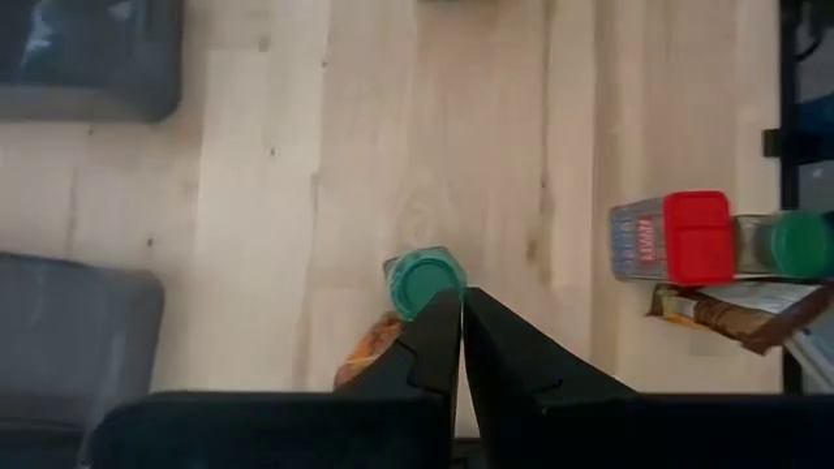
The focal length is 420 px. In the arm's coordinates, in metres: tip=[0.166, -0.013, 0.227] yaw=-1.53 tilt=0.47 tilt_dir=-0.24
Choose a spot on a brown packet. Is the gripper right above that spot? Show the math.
Brown packet: pixel (757, 310)
Spot straight below the gripper: (408, 295)
Gap right in the picture: about 0.230 m
Gap up in the picture: about -0.012 m
Picture right, in the arm's axes = (cos(yaw), sin(yaw)) = (cos(-1.53), sin(-1.53)) = (0.041, -0.999)
Picture up, in the arm's axes = (-sin(yaw), cos(yaw)) = (0.999, 0.041)
Move = gap right * picture right + gap up * picture up = 0.230 * (0.041, -0.999) + (-0.012) * (0.999, 0.041) = (-0.003, -0.230) m
Goal = tip + move = (0.166, -0.013) + (-0.003, -0.230) = (0.163, -0.243) m
Length of the move = sqrt((-0.003)^2 + (-0.230)^2) = 0.230 m
Lined up (within 0.02 m)? 0.230 >= 0.02, so no
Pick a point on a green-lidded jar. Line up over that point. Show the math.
Green-lidded jar: pixel (424, 272)
Spot straight below the gripper: (408, 295)
Gap right in the picture: about 0.009 m
Gap up in the picture: about 0.013 m
Picture right, in the arm's axes = (cos(yaw), sin(yaw)) = (cos(-1.53), sin(-1.53)) = (0.041, -0.999)
Picture up, in the arm's axes = (-sin(yaw), cos(yaw)) = (0.999, 0.041)
Move = gap right * picture right + gap up * picture up = 0.009 * (0.041, -0.999) + 0.013 * (0.999, 0.041) = (0.013, -0.008) m
Goal = tip + move = (0.166, -0.013) + (0.013, -0.008) = (0.179, -0.021) m
Length of the move = sqrt(0.013^2 + (-0.008)^2) = 0.015 m
Already lined up (within 0.02 m)? 0.015 < 0.02, so yes
